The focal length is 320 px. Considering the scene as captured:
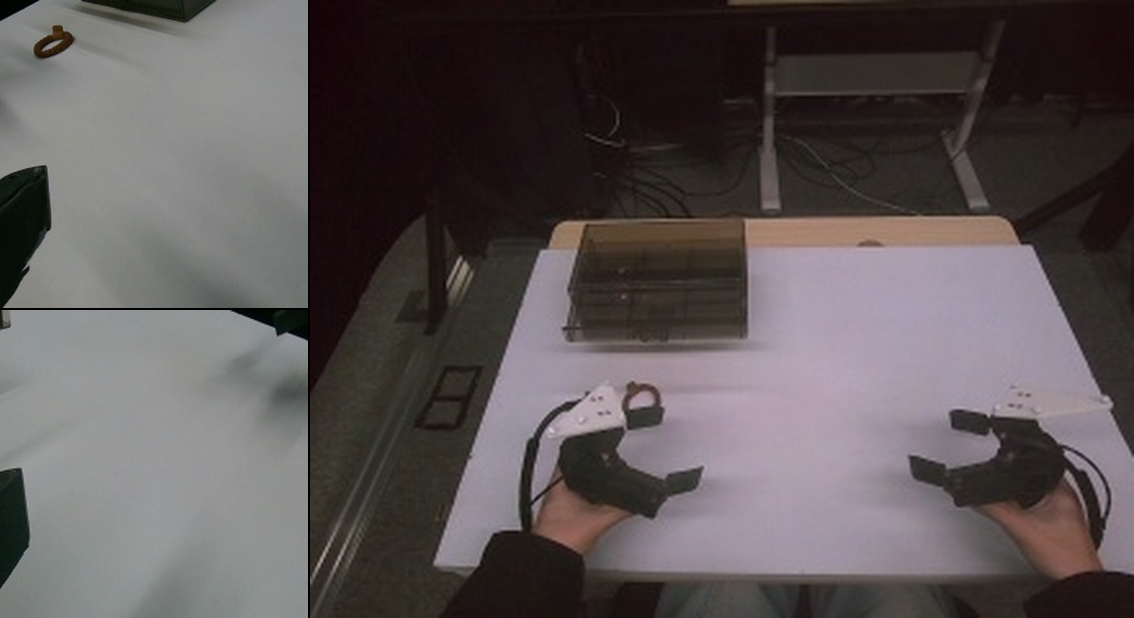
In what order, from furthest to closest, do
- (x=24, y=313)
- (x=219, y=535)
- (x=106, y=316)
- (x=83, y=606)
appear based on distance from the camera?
(x=106, y=316) > (x=24, y=313) > (x=219, y=535) > (x=83, y=606)

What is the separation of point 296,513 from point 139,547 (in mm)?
124

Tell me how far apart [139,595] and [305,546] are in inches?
4.72

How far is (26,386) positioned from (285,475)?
234 mm

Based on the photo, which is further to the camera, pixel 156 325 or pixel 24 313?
pixel 156 325

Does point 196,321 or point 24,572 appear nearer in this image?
point 24,572

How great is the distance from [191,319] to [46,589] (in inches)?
16.97

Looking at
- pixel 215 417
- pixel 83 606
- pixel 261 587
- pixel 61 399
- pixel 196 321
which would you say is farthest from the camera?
pixel 196 321

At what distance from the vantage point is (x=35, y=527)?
0.611 ft

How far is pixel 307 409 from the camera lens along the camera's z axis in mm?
354

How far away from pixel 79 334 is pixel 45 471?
21.6 cm

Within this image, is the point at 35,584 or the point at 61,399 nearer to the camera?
the point at 35,584

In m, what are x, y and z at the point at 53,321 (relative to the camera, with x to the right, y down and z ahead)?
(-0.119, -0.170, 0.377)

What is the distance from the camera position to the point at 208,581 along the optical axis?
185mm

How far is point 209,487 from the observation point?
9.38 inches

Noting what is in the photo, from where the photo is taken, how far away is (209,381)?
351 mm

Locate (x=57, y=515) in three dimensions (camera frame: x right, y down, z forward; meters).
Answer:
(-0.059, 0.031, 0.195)

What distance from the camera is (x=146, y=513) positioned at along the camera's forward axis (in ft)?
0.69

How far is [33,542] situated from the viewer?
179 millimetres

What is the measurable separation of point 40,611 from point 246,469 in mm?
180

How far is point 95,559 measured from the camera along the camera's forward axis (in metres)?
0.18

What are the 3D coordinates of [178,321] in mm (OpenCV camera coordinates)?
(35, -206, 459)

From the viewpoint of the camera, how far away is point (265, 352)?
445 mm
